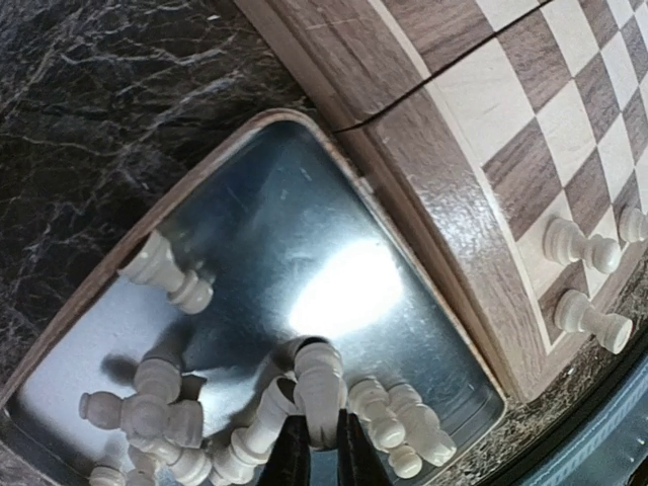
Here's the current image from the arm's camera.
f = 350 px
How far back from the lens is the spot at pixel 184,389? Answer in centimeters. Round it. I'd estimate 11 centimeters.
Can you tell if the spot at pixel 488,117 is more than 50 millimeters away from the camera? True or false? True.
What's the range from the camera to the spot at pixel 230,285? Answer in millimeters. Close to 106 millimeters.
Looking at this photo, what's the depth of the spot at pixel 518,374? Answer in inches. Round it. Looks like 5 inches.
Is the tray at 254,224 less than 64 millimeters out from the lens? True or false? False.
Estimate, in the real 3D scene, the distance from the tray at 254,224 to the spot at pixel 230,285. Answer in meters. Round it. They're about 0.02 meters apart.
